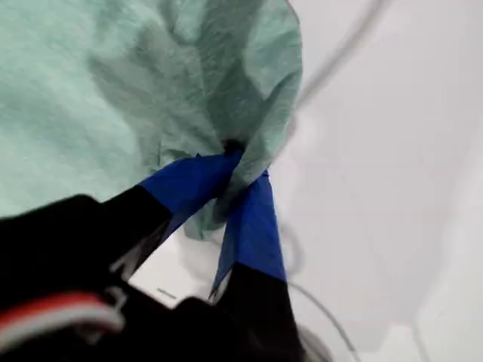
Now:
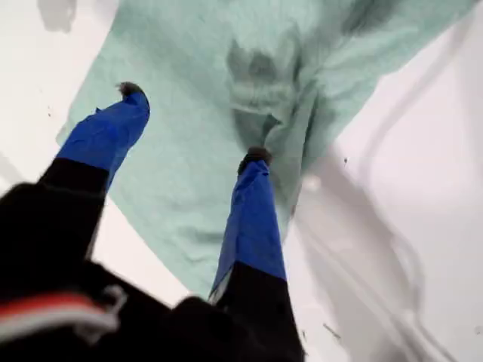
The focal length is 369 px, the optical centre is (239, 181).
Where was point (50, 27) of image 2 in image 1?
out of view
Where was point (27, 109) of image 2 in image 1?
out of view
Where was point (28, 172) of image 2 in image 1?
out of view
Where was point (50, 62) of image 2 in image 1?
out of view
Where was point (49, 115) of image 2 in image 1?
out of view
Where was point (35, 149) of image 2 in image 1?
out of view
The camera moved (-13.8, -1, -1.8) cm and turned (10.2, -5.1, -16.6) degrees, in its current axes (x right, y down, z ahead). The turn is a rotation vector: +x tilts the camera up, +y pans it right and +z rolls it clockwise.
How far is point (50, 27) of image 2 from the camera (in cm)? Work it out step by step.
Match in image 1: out of view, so can't triangulate
Depth ~ 35.0 cm
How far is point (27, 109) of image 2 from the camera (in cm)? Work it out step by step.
Match in image 1: out of view, so can't triangulate
Depth ~ 40.0 cm
